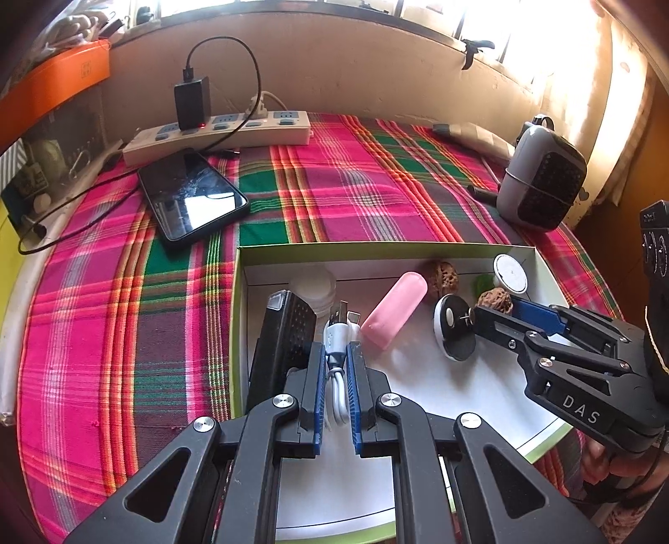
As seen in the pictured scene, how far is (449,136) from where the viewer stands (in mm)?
380

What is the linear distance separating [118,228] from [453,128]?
518 mm

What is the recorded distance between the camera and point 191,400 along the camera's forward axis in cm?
11.2

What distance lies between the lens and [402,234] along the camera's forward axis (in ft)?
0.681

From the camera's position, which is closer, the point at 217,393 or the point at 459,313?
the point at 217,393

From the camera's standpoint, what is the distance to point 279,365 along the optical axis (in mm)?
101

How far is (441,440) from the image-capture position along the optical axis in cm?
6.1

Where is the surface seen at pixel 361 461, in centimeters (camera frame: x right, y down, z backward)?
(1.4, 8.8, -10.6)

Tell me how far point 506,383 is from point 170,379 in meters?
0.212

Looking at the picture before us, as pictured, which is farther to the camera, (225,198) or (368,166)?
(368,166)

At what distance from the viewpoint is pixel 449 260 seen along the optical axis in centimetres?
16.9

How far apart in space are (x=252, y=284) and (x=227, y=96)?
0.385 metres

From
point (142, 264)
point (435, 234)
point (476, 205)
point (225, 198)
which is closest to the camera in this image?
point (142, 264)

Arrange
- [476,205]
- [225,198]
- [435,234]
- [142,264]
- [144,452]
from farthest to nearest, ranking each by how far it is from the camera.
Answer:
[476,205]
[435,234]
[225,198]
[142,264]
[144,452]

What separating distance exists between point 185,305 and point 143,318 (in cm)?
3.3

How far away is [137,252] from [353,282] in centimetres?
16.9

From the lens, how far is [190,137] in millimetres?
235

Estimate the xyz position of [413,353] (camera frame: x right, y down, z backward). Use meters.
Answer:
(0.047, 0.041, -0.146)

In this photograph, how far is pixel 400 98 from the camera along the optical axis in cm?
39.7

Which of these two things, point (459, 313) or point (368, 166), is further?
point (368, 166)

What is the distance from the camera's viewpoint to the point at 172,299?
0.468 feet

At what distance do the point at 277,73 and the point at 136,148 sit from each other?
258 millimetres

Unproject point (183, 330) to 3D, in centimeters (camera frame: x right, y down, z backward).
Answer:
(-9.0, 2.7, -13.4)
